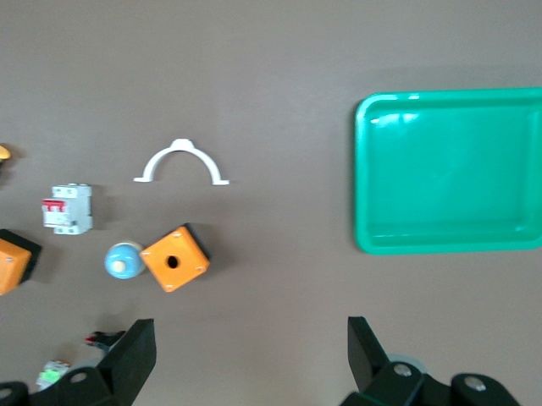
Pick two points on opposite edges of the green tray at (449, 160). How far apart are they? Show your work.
True size: about 26.2 cm
Edges: (446, 90), (450, 251)
Apparent size = sqrt((450 - 446)^2 + (251 - 90)^2) = 161 px
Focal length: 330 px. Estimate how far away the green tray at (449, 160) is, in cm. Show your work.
Depth = focal length * true size / apparent size = 330 * 26.2 / 161 = 53.7 cm
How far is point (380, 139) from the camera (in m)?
0.544
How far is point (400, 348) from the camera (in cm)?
60.9
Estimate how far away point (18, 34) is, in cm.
51.3
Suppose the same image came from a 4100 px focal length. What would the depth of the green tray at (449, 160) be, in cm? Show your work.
Depth = focal length * true size / apparent size = 4100 * 26.2 / 161 = 667.2 cm
